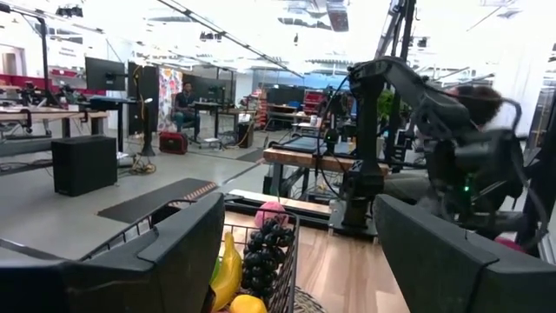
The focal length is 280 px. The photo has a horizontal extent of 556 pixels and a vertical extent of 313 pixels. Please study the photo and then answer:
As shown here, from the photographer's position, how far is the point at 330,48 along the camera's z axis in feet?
17.084

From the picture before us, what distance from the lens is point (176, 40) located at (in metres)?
5.512

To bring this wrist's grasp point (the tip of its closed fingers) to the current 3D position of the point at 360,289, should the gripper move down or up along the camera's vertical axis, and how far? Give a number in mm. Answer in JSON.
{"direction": "down", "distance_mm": 212}

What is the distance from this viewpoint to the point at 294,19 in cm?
517.2

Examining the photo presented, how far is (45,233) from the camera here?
213.2 centimetres

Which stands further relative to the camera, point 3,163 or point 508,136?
point 3,163

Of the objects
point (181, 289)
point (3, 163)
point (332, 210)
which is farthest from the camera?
point (3, 163)

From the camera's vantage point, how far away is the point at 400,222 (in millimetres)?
86

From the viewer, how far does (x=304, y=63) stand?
5.358 meters

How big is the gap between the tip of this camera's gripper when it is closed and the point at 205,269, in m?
0.043

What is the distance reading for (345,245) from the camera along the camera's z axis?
0.643 meters

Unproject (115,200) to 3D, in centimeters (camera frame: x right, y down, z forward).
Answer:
(-167.8, 42.4, 284.4)

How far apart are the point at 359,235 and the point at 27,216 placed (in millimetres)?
2900

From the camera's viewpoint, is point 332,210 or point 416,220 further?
point 332,210

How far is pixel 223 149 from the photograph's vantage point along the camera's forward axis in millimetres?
5382

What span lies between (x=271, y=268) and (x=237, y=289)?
0.062 meters

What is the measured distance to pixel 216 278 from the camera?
0.411m

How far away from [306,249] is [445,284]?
571 mm

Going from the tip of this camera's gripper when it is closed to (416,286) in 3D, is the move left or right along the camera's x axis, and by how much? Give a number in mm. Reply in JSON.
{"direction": "right", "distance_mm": 29}

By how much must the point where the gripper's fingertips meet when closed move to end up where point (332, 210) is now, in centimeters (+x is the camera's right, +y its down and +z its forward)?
(13.8, 12.7, 68.3)

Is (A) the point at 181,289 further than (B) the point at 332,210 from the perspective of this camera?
No

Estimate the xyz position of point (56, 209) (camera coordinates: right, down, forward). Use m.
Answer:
(-2.027, 0.464, 2.518)

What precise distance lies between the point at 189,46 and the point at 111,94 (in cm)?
213.1

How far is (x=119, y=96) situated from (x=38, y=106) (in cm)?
110.8

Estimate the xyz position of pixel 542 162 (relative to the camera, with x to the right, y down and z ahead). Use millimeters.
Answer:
(535, 7, 567)

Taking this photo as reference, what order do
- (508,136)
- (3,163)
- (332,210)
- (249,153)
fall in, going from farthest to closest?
(249,153)
(3,163)
(332,210)
(508,136)

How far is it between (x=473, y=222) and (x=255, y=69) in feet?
18.193
